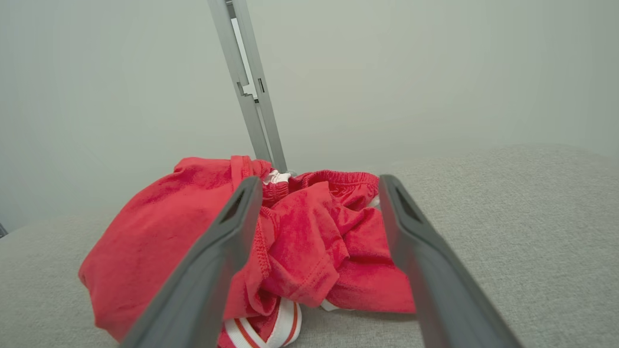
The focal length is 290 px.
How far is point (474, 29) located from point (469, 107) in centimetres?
17.4

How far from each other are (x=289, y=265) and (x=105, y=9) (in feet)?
2.55

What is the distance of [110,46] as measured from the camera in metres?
0.69

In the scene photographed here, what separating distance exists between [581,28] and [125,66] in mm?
1061

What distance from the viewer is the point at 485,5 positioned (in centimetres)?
59.6

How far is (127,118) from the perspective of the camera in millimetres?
767

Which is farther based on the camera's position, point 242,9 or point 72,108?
point 72,108

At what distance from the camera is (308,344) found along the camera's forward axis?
0.743ft

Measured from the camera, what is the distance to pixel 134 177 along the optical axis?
33.27 inches

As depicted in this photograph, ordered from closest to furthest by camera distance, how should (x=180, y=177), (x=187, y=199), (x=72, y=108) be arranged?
(x=187, y=199) → (x=180, y=177) → (x=72, y=108)

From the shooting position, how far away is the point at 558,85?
65.8cm

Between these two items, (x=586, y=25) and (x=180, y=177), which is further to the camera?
(x=586, y=25)

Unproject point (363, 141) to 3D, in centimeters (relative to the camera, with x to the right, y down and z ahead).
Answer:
(14.1, -8.3, 75.3)

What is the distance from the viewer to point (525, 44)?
625mm

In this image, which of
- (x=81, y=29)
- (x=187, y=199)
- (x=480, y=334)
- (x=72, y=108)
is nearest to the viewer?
(x=480, y=334)

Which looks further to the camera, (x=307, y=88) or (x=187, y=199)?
(x=307, y=88)

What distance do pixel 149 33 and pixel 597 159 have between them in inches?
34.59

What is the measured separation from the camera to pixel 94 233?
0.44 metres

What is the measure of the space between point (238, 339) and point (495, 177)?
0.35 meters

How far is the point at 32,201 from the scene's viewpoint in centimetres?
90.9

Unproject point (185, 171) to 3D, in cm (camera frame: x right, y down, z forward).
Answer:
(-10.9, -0.2, 25.8)

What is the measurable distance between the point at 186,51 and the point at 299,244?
63.5 centimetres

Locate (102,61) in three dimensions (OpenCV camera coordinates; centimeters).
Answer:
(-51.5, -28.1, 70.4)
